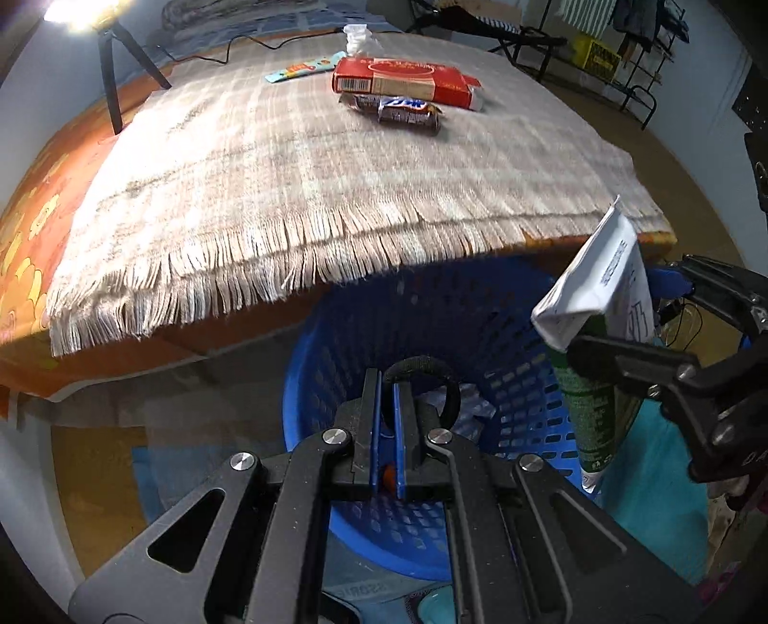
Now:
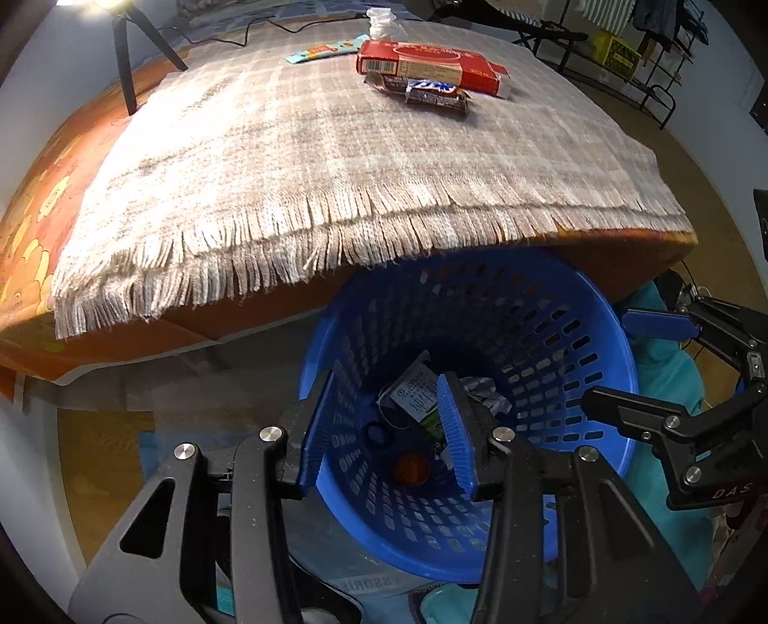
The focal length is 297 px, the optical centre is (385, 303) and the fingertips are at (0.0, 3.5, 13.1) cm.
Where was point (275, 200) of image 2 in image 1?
[254, 223]
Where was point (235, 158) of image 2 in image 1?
[216, 182]
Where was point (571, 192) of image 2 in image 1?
[541, 201]
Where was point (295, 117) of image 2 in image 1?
[273, 139]
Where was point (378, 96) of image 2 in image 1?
[352, 115]
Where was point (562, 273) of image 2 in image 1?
[535, 279]
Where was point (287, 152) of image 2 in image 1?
[265, 175]
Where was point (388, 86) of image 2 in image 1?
[361, 106]
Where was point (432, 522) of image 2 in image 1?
[420, 524]
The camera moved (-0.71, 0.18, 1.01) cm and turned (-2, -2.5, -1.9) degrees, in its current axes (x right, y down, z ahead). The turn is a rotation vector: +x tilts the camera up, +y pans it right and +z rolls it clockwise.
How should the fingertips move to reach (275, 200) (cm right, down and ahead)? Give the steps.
Same point in image 1: (254, 223)
Lens distortion: small
Without the rotation = (254, 223) rotated by (2, 2.5, 1.9) degrees = (271, 209)
Disparity in y = 209 - 200 = 9 px, too small to triangulate
Depth by eye ~ 14.2 cm
Right of the camera ~ -5.7 cm
Down from the camera ~ -5.4 cm
From the fingertips = (right, down, depth) - fingertips = (-5.7, -5.4, 14.2) - (0.0, 3.5, 13.1) = (-5.7, -8.9, 1.1) cm
Between the fingers? no
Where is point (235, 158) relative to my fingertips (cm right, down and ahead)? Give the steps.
Same point in image 1: (216, 182)
Lens distortion: too large to triangulate
Depth by eye ~ 15.4 cm
Right of the camera ~ -9.5 cm
Down from the camera ~ -9.2 cm
From the fingertips = (right, down, depth) - fingertips = (-9.5, -9.2, 15.4) - (0.0, 3.5, 13.1) = (-9.5, -12.7, 2.3) cm
Between the fingers? no
